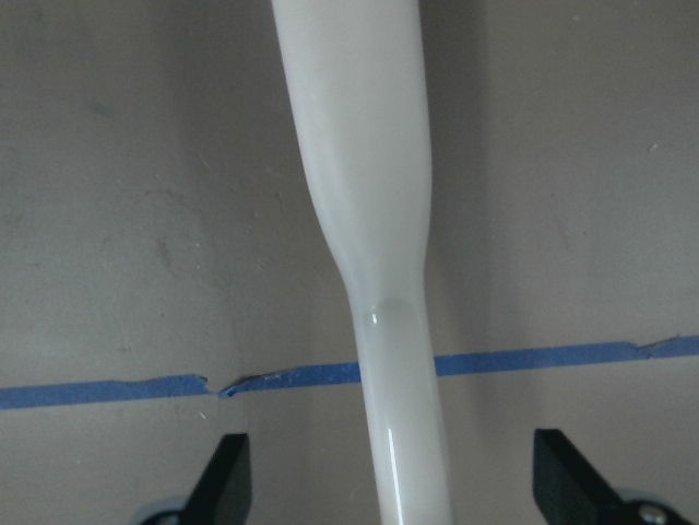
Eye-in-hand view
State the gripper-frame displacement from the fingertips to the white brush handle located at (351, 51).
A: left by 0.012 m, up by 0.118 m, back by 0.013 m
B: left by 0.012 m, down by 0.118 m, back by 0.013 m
A
